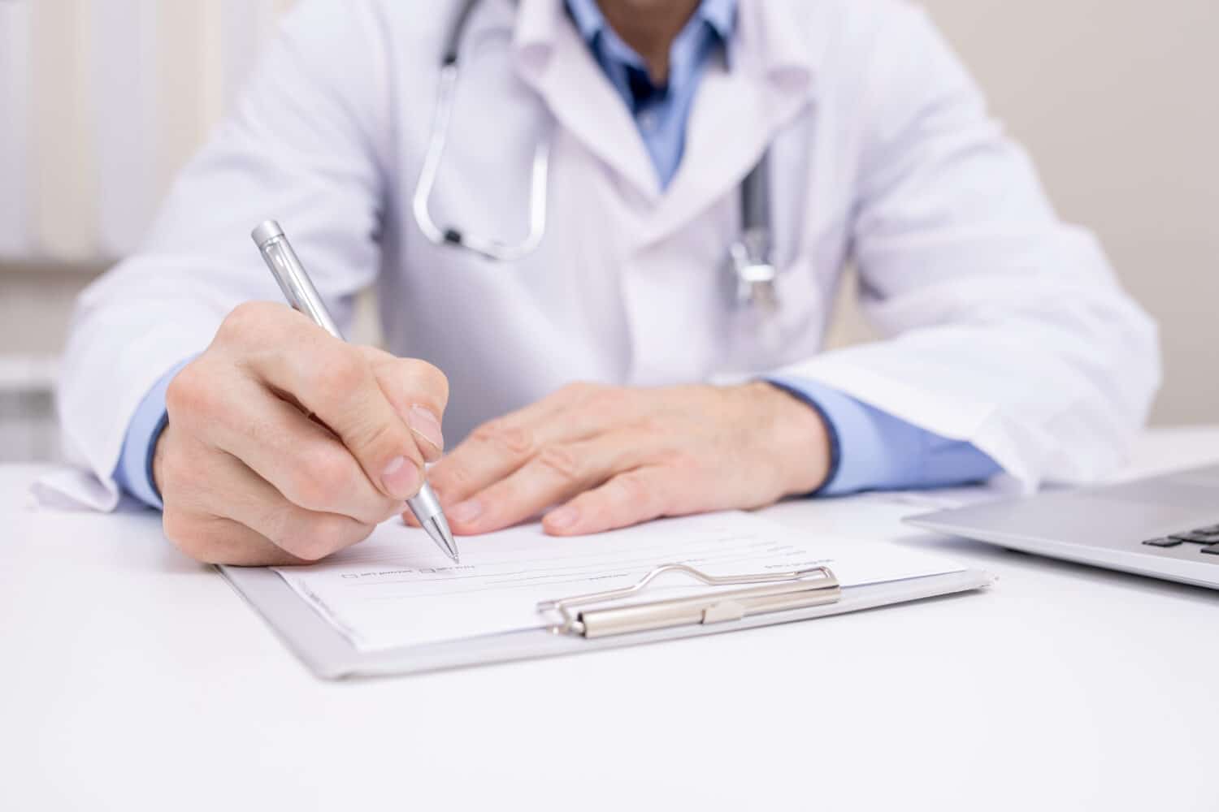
The longest side of the metal clip on clipboard at (x=694, y=605) is approximately 9 centimeters.
Between the clipboard at (x=590, y=619) and the silver pen at (x=323, y=321), the object deeper in the scene is the silver pen.
The camera sees the white paper form at (x=548, y=565) at a depth of 55 centimeters.
